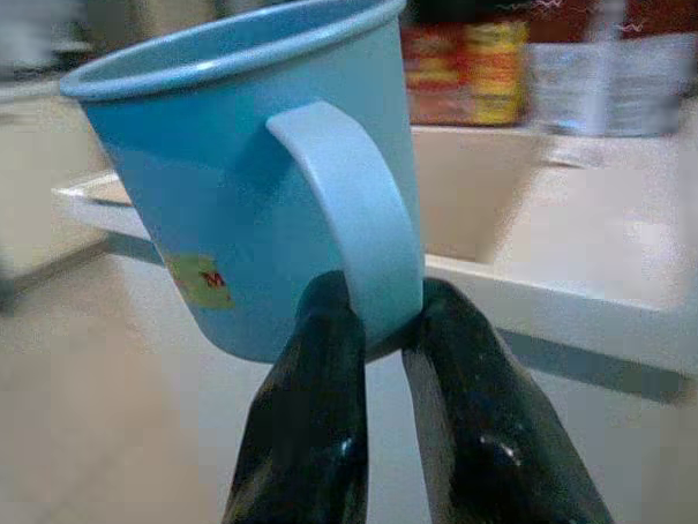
**Question:** Which has the larger depth value, point (672, 40) or point (235, 143)?
**Answer:** Point (672, 40).

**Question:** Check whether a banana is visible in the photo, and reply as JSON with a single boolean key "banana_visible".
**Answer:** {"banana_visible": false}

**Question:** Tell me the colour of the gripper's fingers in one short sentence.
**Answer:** The gripper's fingers are black.

**Question:** distance from the cup located at (248, 171) to point (693, 222) (inches)?
**Answer:** Around 11 in.

**Question:** Which lies at a shorter distance from the camera: point (177, 237) or point (257, 69)?
**Answer:** Point (257, 69).

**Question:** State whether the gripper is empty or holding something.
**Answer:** Holding something

